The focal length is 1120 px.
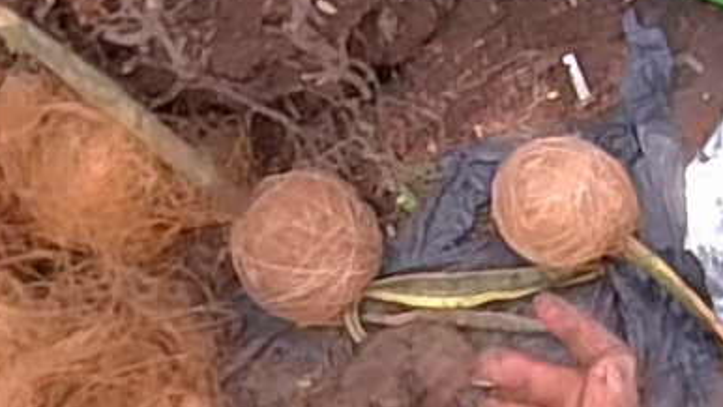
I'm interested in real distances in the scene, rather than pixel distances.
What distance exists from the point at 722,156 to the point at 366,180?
0.23 meters

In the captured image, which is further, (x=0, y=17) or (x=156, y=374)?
(x=156, y=374)

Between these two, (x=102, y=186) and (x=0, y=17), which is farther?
(x=102, y=186)

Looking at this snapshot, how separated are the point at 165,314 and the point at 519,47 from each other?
0.935ft

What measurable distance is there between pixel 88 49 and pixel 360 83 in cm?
16.5

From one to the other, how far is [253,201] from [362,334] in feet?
0.35

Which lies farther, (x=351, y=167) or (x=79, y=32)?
(x=351, y=167)

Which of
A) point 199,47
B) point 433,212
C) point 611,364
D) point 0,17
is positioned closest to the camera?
point 611,364

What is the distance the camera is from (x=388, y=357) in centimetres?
65.3

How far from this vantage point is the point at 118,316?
0.61 meters

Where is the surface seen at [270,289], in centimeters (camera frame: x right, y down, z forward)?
(-5.1, 4.8, 63.9)

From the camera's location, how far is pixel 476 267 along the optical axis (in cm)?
68.6

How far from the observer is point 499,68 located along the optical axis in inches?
28.71

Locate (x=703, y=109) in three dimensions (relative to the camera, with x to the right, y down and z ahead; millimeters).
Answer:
(228, -62, 728)

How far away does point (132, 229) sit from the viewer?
0.67m

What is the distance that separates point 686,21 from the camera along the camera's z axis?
75.3 centimetres

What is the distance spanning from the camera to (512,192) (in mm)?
649

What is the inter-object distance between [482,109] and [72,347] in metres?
0.30

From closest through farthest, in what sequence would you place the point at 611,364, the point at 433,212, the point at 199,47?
1. the point at 611,364
2. the point at 199,47
3. the point at 433,212

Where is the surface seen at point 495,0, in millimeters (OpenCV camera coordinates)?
(88, -133, 722)

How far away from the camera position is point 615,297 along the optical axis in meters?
0.68

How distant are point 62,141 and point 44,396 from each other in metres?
0.14

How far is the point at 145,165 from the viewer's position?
64.3 centimetres
